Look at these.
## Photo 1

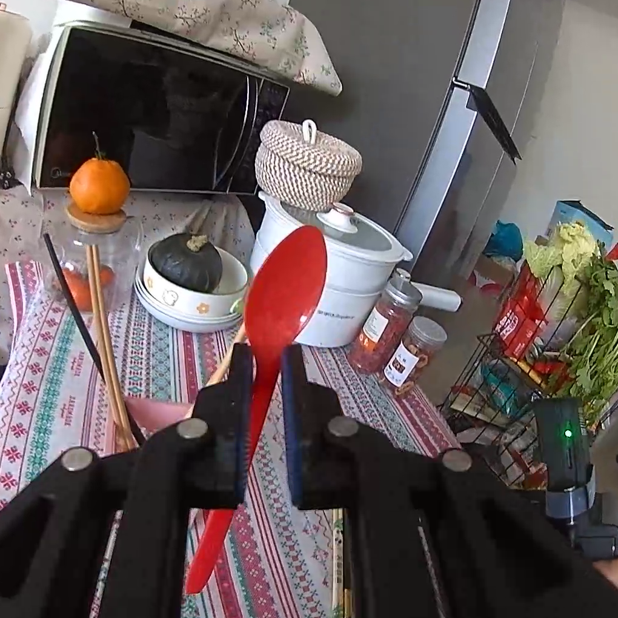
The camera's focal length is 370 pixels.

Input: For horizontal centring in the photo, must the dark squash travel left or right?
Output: Right
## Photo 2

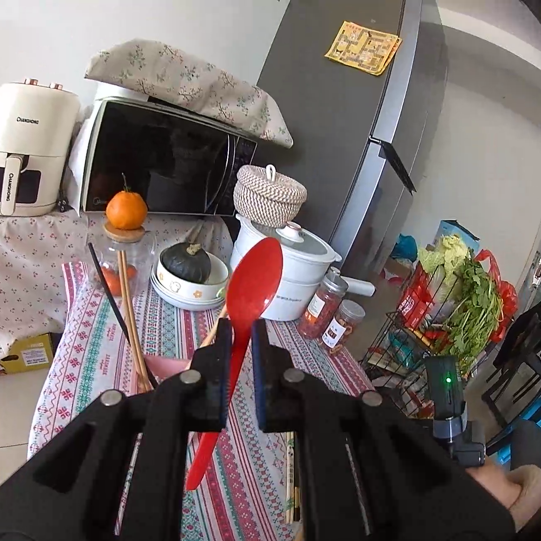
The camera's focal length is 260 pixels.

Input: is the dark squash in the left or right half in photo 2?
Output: Left
